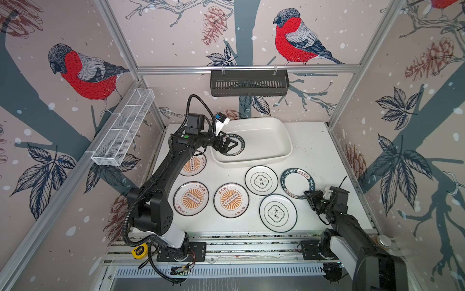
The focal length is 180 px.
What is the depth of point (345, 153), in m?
1.112
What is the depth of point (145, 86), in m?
1.020
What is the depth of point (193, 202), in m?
0.886
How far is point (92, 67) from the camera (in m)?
0.702
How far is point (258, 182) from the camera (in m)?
0.950
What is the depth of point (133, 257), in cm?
72.9
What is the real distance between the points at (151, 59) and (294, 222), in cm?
107.1
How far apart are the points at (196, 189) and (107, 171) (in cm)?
40.4
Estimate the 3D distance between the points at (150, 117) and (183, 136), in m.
0.683
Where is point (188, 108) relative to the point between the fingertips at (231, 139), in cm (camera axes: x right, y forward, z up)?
-15.3, -15.7, 11.3
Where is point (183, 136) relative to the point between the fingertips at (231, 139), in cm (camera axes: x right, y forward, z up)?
-15.9, -20.1, 0.9
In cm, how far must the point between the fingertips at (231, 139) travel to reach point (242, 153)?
27.7
